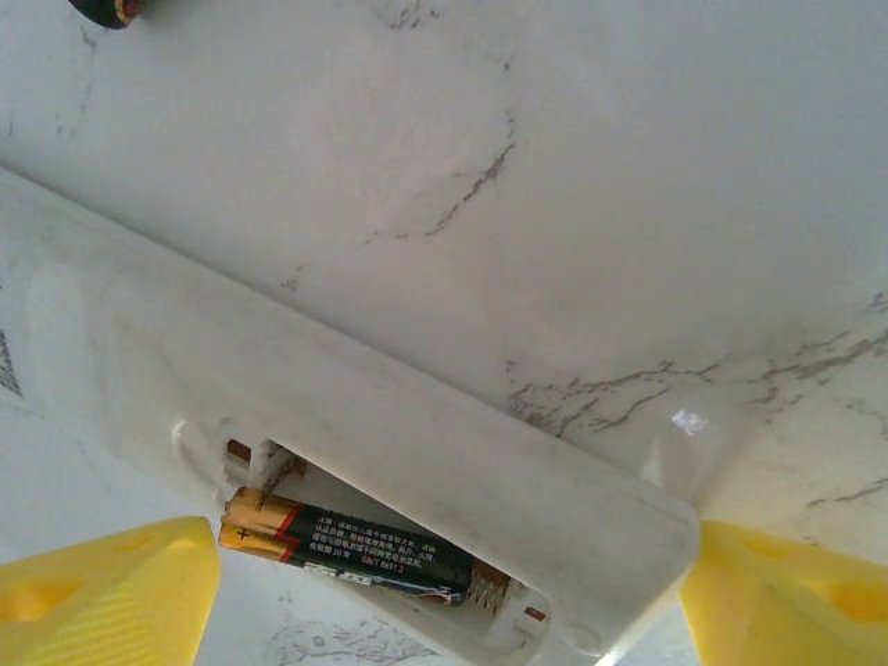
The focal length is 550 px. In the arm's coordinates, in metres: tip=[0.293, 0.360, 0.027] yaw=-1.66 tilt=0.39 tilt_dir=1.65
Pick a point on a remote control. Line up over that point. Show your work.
Remote control: at (418, 416)
Spot straight below the gripper: (447, 548)
Gap right in the picture ≈ -0.005 m
Gap up in the picture ≈ 0.026 m
Picture right, in the arm's axes = (cos(yaw), sin(yaw)) = (cos(-1.66), sin(-1.66)) = (-0.089, -0.996)
Picture up, in the arm's axes = (-sin(yaw), cos(yaw)) = (0.996, -0.089)
Move = gap right × picture right + gap up × picture up = -0.005 × (-0.089, -0.996) + 0.026 × (0.996, -0.089) = (0.026, 0.003) m
New position = tip + move = (0.293, 0.360) + (0.026, 0.003) = (0.319, 0.363) m
Distance to move = √(0.026² + 0.003²) = 0.026 m
Lined up before moving (within 0.02 m)? 0.026 ≥ 0.02, so no
